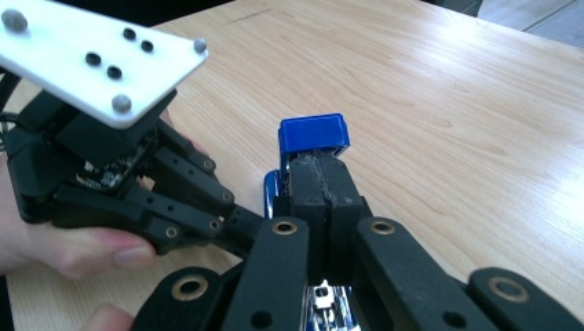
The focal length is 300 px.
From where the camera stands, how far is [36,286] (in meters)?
0.191

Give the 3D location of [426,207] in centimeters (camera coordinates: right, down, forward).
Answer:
(10.0, 3.1, 22.1)

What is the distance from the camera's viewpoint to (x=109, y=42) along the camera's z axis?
0.098 metres

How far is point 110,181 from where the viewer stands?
0.123m

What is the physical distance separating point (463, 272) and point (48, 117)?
231mm

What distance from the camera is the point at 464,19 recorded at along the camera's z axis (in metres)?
0.435

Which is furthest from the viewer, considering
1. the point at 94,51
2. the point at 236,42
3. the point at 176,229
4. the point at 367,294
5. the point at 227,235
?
the point at 236,42

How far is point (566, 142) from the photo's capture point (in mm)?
261

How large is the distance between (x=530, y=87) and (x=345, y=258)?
35.8 cm

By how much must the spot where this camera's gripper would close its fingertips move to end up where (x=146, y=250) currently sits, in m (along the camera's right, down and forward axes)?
(-0.070, 0.029, 0.014)

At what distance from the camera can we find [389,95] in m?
0.316

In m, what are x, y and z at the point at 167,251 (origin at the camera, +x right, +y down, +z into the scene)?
(-0.056, 0.039, 0.134)

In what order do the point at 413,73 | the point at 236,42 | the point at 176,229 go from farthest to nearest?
the point at 236,42
the point at 413,73
the point at 176,229

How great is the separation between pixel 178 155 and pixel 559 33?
2423 mm

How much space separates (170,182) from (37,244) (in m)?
0.058

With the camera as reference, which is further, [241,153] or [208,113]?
[208,113]

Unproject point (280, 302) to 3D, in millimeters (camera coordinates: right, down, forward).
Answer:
(-2, 22, 48)

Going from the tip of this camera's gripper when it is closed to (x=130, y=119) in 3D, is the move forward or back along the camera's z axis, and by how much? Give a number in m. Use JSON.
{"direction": "back", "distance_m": 0.023}

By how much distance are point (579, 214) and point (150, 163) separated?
285 millimetres

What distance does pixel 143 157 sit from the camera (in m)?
0.143

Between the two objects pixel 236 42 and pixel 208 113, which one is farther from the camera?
pixel 236 42

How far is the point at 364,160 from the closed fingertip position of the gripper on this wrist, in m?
0.153

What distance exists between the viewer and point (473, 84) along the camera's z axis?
0.326 metres

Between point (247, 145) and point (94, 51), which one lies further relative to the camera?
point (247, 145)

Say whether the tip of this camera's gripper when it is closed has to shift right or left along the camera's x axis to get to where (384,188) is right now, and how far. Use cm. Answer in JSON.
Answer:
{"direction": "right", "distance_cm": 6.5}

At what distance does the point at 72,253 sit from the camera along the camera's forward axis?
0.395 ft

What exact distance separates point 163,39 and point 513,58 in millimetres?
408
